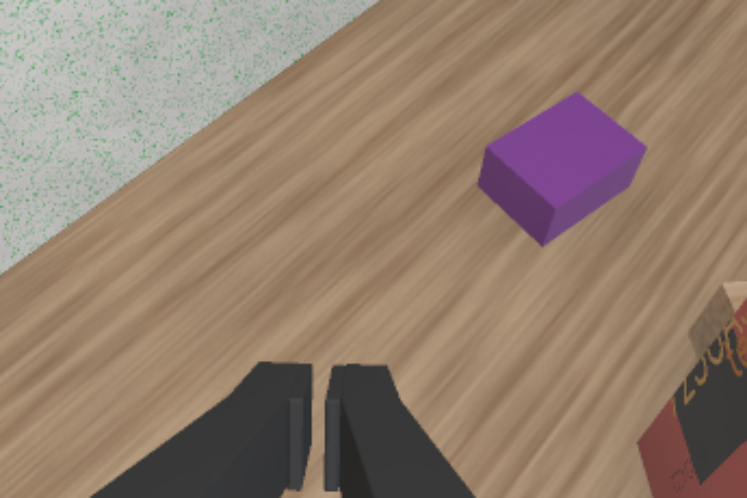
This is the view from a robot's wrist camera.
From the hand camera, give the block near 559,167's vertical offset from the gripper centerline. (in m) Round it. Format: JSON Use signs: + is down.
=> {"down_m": -0.03}
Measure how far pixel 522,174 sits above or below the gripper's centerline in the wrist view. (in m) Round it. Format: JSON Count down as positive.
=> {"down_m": -0.03}
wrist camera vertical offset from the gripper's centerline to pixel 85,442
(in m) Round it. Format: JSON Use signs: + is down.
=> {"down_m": 0.04}
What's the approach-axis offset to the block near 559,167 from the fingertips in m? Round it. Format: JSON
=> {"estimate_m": 0.13}
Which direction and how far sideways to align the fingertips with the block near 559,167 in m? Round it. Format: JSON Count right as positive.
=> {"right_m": 0.07}
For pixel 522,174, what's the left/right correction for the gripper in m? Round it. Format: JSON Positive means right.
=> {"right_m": 0.05}
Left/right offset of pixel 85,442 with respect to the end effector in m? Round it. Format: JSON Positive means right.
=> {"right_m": -0.07}
